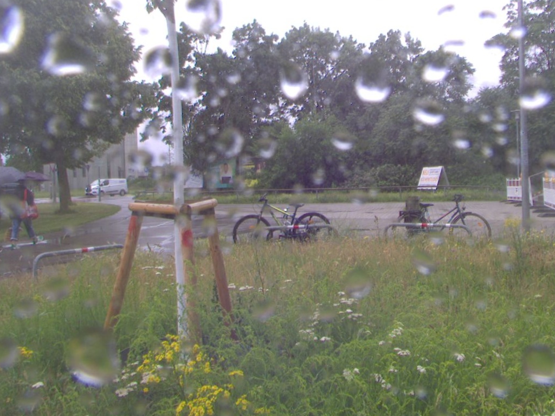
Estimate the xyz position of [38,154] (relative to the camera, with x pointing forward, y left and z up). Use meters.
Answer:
(29.86, 12.86, 2.81)

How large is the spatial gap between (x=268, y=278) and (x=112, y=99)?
22799 millimetres

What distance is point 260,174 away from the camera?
43664 mm

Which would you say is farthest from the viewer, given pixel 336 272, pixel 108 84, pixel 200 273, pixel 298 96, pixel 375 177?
pixel 298 96

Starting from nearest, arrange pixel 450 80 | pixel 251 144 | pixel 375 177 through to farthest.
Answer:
1. pixel 375 177
2. pixel 450 80
3. pixel 251 144

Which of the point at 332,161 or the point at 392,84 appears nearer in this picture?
the point at 332,161

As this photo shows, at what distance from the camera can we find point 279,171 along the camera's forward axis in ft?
135

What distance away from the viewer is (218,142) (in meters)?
49.1

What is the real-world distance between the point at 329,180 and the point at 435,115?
960 centimetres

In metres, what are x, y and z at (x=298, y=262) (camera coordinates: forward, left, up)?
(7.34, -0.30, -0.72)

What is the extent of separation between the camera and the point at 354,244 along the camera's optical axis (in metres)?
8.28

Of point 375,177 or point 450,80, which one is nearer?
point 375,177

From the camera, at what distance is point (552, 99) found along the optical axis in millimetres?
39447

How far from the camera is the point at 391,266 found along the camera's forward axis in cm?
652

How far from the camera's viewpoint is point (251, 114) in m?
57.5

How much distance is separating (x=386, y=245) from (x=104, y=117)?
20.3 m

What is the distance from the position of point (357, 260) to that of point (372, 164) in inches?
1440

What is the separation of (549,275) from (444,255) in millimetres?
1988

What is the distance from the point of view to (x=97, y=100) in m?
25.6

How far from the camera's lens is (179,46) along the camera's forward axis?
3.43 meters

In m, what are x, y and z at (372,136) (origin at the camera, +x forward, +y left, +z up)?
(45.62, -8.32, 6.02)

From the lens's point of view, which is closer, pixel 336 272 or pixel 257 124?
pixel 336 272

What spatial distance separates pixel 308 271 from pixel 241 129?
44.0 meters
